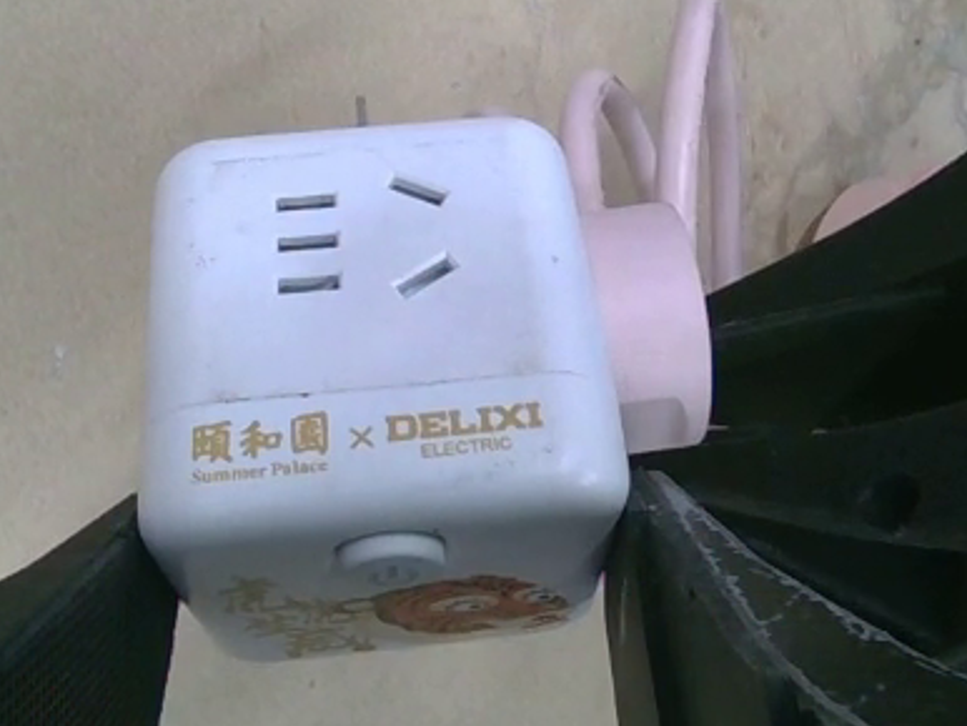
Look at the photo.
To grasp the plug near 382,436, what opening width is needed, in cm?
about 5.4 centimetres
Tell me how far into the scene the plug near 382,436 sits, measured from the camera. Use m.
about 0.120 metres
